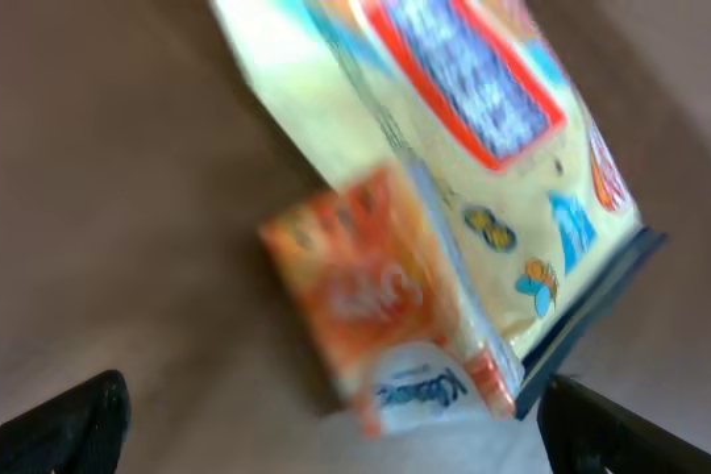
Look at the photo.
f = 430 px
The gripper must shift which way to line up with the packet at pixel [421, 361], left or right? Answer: right
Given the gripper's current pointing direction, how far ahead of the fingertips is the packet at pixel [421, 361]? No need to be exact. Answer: 0.02 metres
